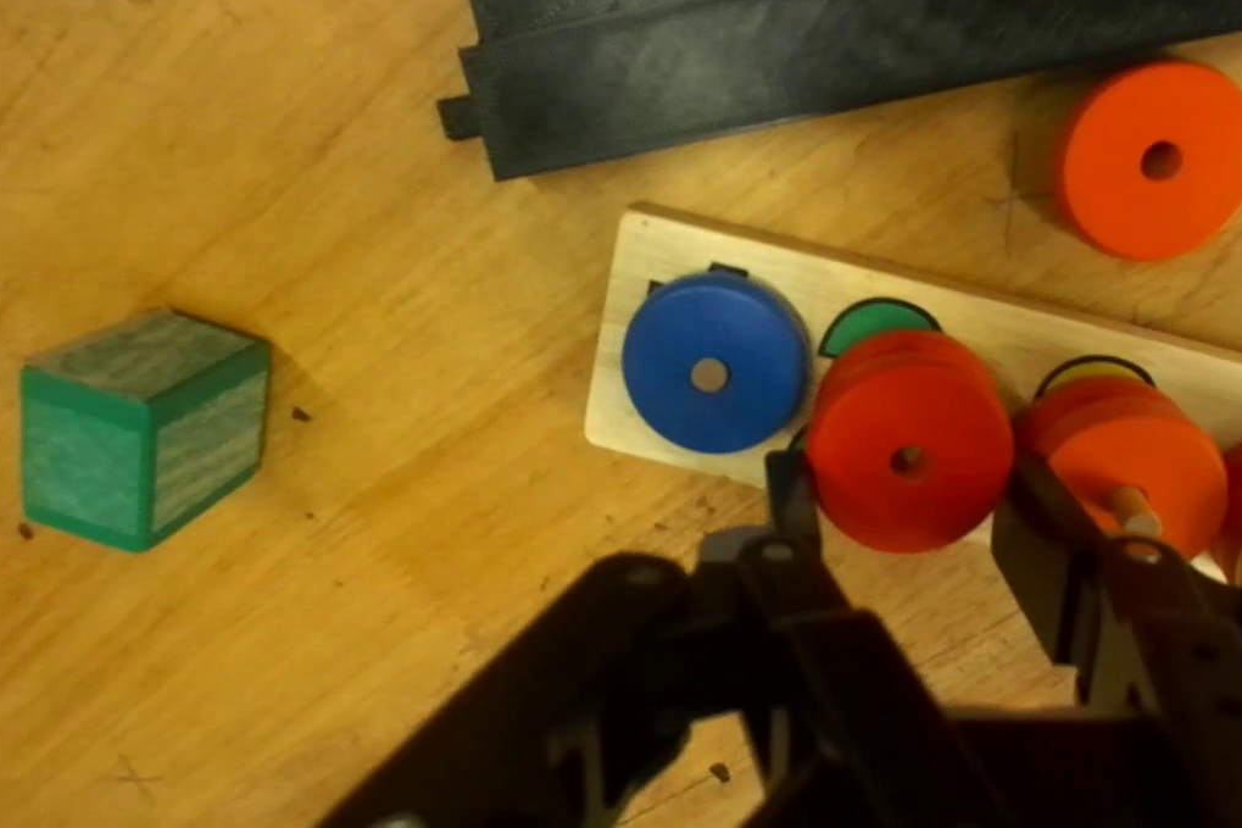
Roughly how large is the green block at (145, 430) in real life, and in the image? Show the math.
Actual size ≈ 5.2 cm
Edge pixels: (145, 314), (145, 550)
Size in the image = 550 - 314 = 236 px
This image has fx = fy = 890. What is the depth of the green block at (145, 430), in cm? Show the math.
Depth = focal length * actual size / size in the image = 890 * 5.2 / 236 = 19.6 cm
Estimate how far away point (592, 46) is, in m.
0.165
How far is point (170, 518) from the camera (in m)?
0.192
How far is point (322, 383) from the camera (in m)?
0.213
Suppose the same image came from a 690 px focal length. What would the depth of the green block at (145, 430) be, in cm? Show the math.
Depth = focal length * actual size / size in the image = 690 * 5.2 / 236 = 15.2 cm
